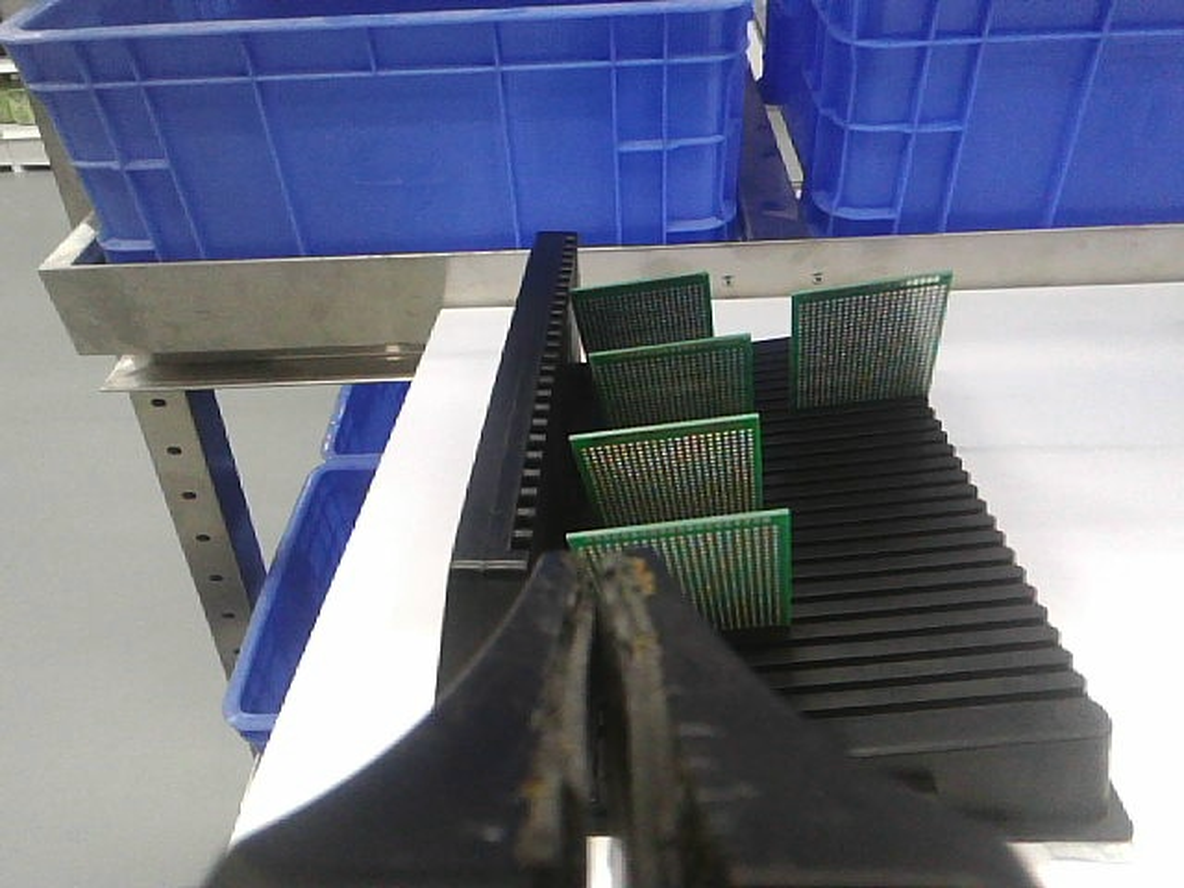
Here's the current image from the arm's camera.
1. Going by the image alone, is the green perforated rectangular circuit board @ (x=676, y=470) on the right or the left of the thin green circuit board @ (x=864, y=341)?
left
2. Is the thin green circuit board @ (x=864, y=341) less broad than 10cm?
yes
